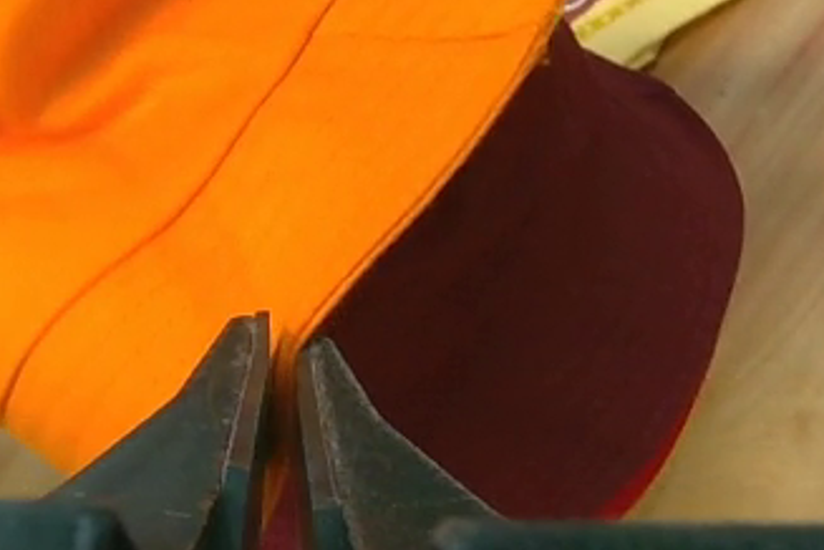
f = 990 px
To be in line with the orange hat at (89, 39), the fingertips should slide 39mm left.
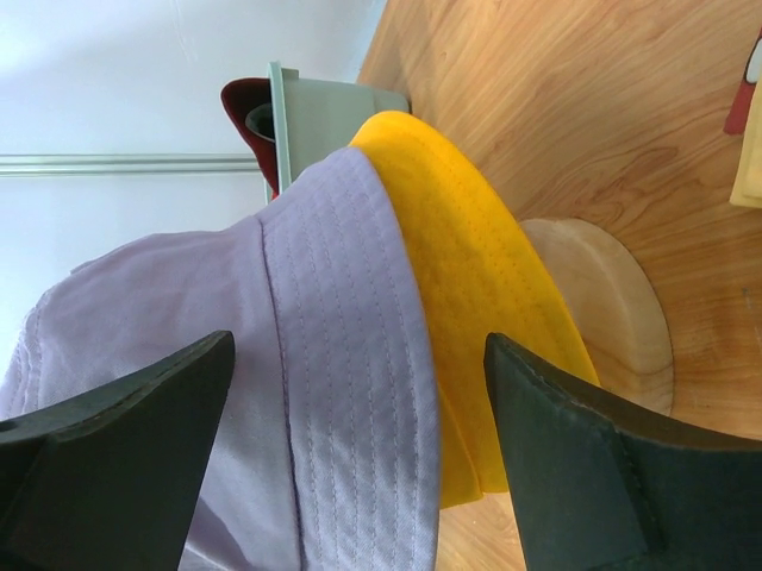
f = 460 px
To be in line with the teal plastic tub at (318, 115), the fingertips should slide 51mm left.
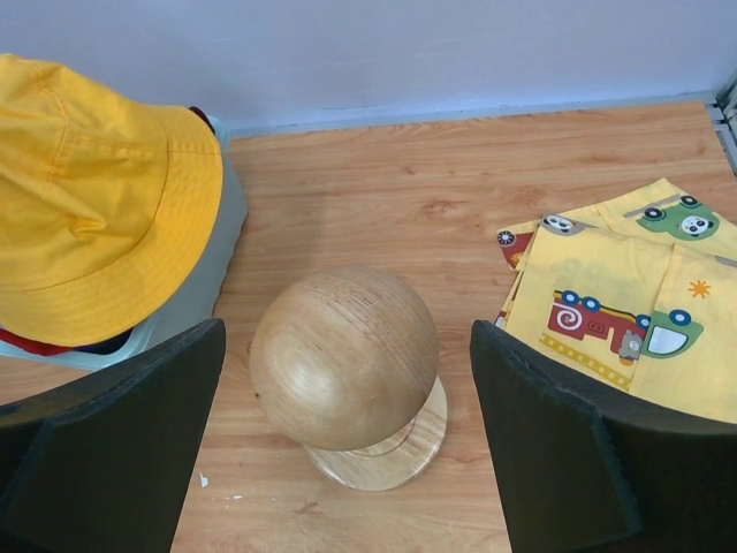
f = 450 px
To be in line with the yellow fabric bucket hat, the fingertips should slide 198mm left.
